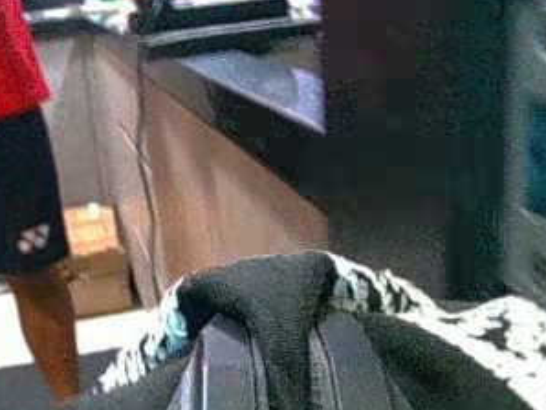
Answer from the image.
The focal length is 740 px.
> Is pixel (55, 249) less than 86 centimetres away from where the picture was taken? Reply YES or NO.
NO
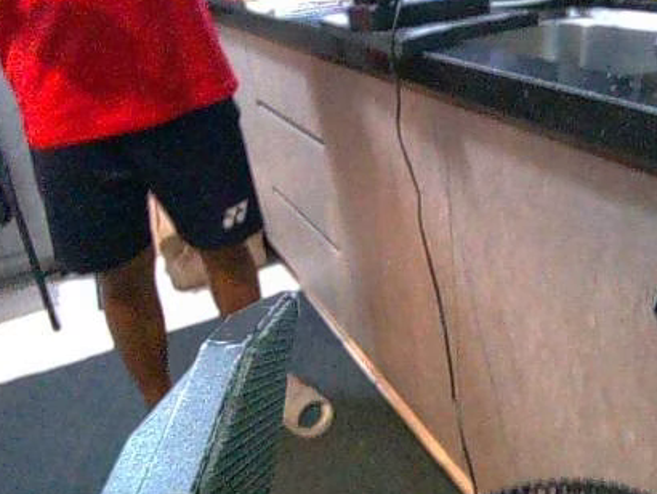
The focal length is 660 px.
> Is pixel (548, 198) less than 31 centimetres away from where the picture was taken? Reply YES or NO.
NO
